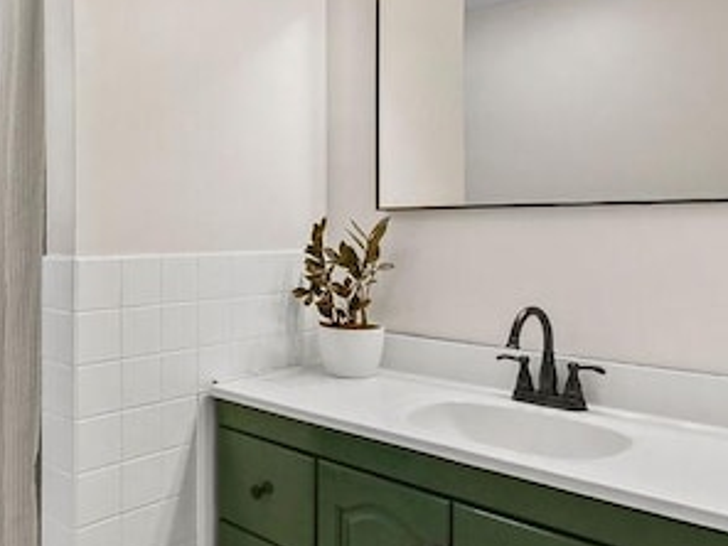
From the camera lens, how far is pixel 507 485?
1295 mm

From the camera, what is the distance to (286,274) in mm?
2031

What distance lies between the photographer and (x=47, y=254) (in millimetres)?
1514

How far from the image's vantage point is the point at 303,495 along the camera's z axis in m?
1.59

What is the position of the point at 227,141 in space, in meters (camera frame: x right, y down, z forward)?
(-0.38, -0.36, 1.84)

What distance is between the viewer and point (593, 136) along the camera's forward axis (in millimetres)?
1758

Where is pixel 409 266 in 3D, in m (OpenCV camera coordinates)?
(0.11, -0.02, 2.06)

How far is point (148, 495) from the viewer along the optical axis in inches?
63.2

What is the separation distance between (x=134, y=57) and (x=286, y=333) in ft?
2.91

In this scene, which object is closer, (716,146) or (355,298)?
(716,146)

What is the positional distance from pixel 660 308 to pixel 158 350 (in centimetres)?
114

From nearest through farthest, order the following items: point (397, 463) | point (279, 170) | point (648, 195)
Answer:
point (397, 463) < point (648, 195) < point (279, 170)

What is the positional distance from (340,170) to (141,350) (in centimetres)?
91

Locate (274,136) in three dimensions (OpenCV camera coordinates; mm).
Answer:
(-273, -400, 2003)

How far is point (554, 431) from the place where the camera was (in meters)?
1.68

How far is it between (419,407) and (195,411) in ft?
1.82

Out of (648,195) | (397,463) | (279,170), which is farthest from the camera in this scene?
(279,170)

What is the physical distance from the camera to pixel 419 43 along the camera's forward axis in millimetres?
2002

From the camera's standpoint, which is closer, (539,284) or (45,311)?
(45,311)

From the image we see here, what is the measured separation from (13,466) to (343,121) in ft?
4.51

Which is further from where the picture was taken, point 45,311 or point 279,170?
point 279,170

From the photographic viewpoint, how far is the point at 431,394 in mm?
1809

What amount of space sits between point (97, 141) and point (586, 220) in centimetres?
117
